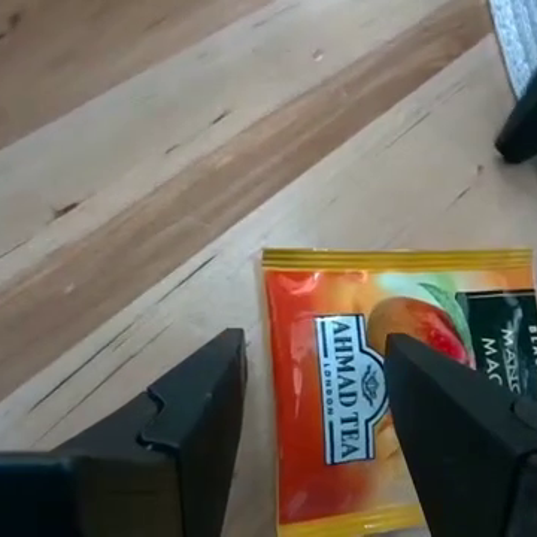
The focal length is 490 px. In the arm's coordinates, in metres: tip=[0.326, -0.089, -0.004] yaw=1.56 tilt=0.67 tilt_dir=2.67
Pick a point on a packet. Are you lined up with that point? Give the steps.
Packet: pixel (346, 297)
Spot straight below the gripper: (324, 356)
Gap right in the picture ≈ 0.004 m
Gap up in the picture ≈ 0.013 m
Picture right, in the arm's axes = (cos(yaw), sin(yaw)) = (cos(1.56), sin(1.56)) = (0.011, 1.000)
Picture up, in the arm's axes = (-sin(yaw), cos(yaw)) = (-1.000, 0.011)
Move = gap right × picture right + gap up × picture up = 0.004 × (0.011, 1.000) + 0.013 × (-1.000, 0.011) = (-0.013, 0.004) m
Target = tip + move = (0.326, -0.089) + (-0.013, 0.004) = (0.313, -0.085) m
Length of the move = √((-0.013)² + 0.004²) = 0.014 m
Lined up (within 0.02 m)? 0.014 < 0.02, so yes
